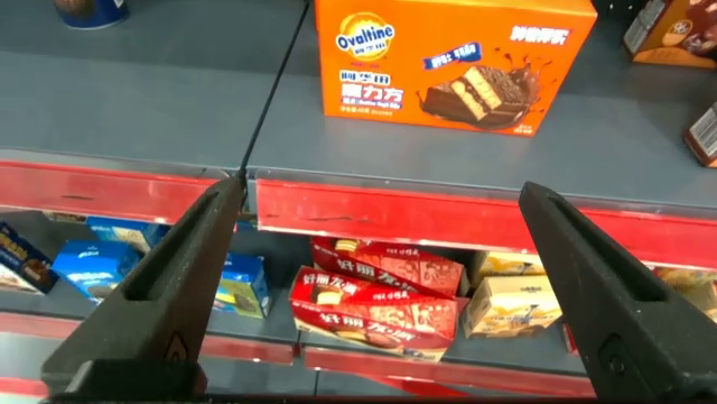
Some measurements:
depth order the surface at (272, 42) vs the orange box located at (455, 62) - farther = surface at (272, 42)
depth order the surface at (335, 33) vs the surface at (212, 233) - farther = surface at (335, 33)
depth order the surface at (362, 127) vs the surface at (345, 16) - farther = surface at (362, 127)
depth order the surface at (300, 331) vs the surface at (614, 272) - farther = surface at (300, 331)
the orange box located at (455, 62) distance from the surface at (272, 42) (cm) = 20.9
